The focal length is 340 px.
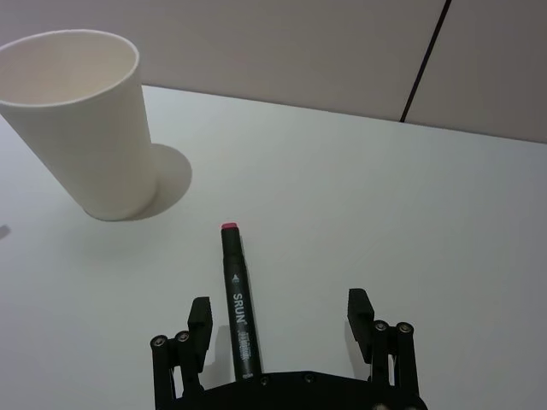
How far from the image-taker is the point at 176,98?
371 millimetres

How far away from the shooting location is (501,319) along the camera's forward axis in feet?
0.750

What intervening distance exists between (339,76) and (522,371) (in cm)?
27.6

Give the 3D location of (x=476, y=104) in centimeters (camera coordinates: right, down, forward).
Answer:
(19.6, -9.7, 31.9)

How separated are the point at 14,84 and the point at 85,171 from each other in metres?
0.069

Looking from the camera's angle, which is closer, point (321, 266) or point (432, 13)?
point (321, 266)

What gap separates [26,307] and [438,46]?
0.373m

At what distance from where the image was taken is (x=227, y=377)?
19.8 cm

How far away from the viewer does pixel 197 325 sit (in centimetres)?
15.0

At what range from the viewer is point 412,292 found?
0.237 meters

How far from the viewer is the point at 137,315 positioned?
0.219m

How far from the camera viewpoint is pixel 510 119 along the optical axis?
0.322 meters

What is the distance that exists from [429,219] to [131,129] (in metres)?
0.236

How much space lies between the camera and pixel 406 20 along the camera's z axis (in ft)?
0.910

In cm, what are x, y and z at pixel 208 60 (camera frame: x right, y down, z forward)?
(-6.6, -15.0, 34.5)

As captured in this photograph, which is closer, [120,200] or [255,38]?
[120,200]

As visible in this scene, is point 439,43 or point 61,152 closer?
point 61,152

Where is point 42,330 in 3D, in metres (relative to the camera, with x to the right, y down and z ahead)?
(-0.145, 0.079, 0.210)

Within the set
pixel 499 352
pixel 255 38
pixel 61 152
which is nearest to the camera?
pixel 61 152

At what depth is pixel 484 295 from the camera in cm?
23.9

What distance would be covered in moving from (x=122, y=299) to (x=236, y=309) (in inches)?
3.24

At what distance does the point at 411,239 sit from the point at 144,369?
20.9 centimetres

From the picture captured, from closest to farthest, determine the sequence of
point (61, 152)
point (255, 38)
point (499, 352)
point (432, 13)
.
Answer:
point (61, 152), point (499, 352), point (432, 13), point (255, 38)
